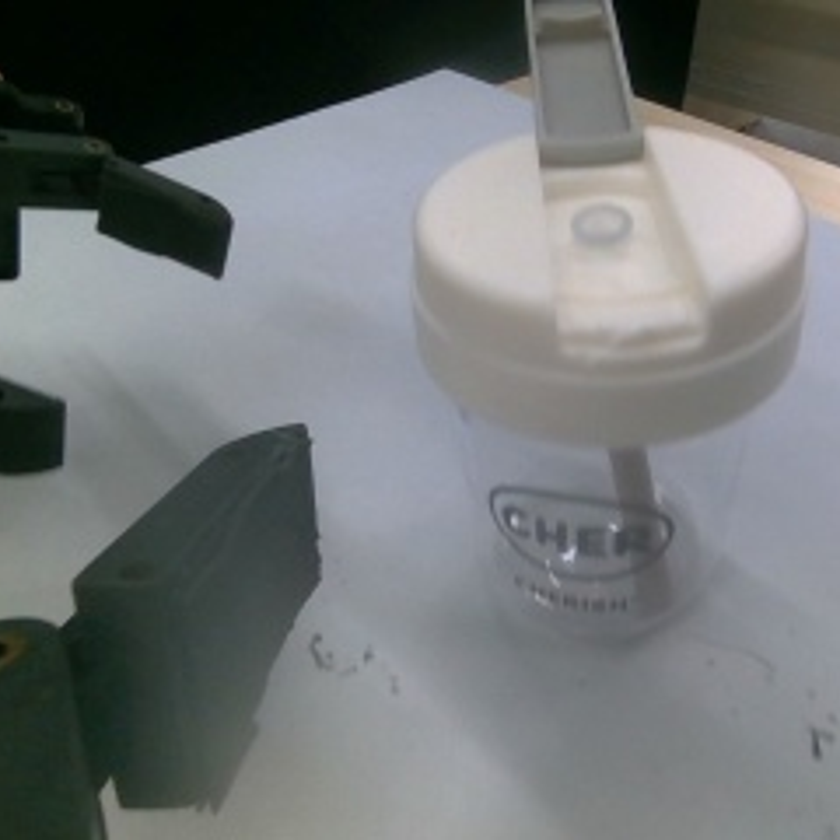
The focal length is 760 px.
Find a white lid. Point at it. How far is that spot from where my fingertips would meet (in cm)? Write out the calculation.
Where the fingertips would meet: at (590, 463), depth ≈ 11.2 cm
White lid: at (610, 288), depth ≈ 13.2 cm
Forward = object depth - fingertip depth = 13.2 - 11.2 = 2.0 cm
Right of the fingertips ≈ 0.5 cm
Down from the fingertips ≈ -2.9 cm
Distance = √(forward² + right² + down²) = √(2.0² + 0.5² + (-2.9)²) = 3.6 cm
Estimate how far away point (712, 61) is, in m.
1.549
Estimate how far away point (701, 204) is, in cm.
14.8
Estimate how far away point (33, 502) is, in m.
0.255
